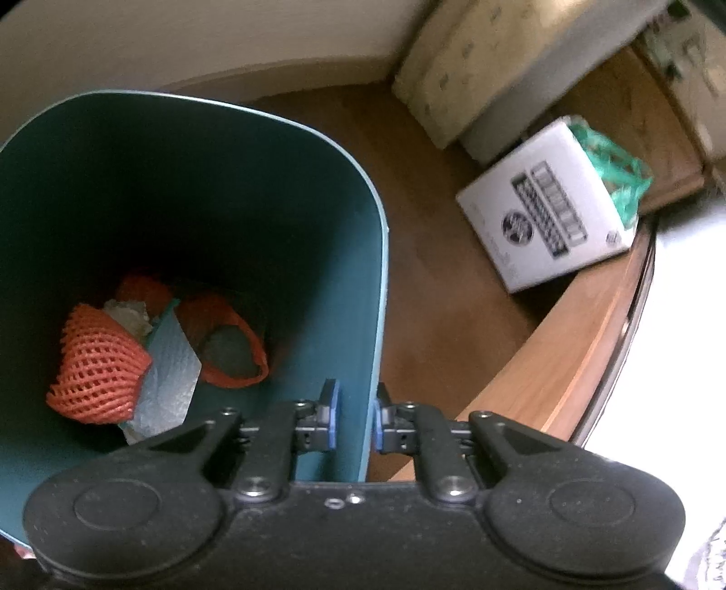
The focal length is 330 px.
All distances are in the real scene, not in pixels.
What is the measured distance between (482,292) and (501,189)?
17.9cm

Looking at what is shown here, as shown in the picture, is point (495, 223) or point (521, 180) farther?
point (495, 223)

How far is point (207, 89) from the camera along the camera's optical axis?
0.378 meters

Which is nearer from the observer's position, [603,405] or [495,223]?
[603,405]

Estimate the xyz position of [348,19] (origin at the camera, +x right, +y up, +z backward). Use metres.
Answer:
(-0.014, 0.444, -0.374)

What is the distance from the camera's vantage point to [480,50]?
38.3 cm

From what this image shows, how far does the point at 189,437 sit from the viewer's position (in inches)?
2.75

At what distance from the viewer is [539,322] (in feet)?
1.955

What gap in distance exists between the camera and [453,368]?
480mm

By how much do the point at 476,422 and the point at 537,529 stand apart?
0.042 meters

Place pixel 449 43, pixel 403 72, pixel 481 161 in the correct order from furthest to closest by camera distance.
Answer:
pixel 481 161 > pixel 403 72 > pixel 449 43

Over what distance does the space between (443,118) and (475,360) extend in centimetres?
43.6

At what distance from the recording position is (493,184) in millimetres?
497

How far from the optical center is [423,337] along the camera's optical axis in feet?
1.548

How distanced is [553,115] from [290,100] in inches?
18.79

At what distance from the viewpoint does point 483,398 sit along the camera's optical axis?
1.072ft

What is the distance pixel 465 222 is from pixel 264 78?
428 mm

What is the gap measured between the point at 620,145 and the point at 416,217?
411 millimetres

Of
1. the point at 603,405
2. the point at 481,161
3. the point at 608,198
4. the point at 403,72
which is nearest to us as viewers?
the point at 603,405

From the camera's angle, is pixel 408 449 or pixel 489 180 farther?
pixel 489 180

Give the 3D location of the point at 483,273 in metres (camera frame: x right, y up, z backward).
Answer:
(0.225, 0.054, -0.556)

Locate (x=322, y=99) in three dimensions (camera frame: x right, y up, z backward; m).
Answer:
(-0.062, 0.367, -0.510)

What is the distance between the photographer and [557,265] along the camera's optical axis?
0.470 m
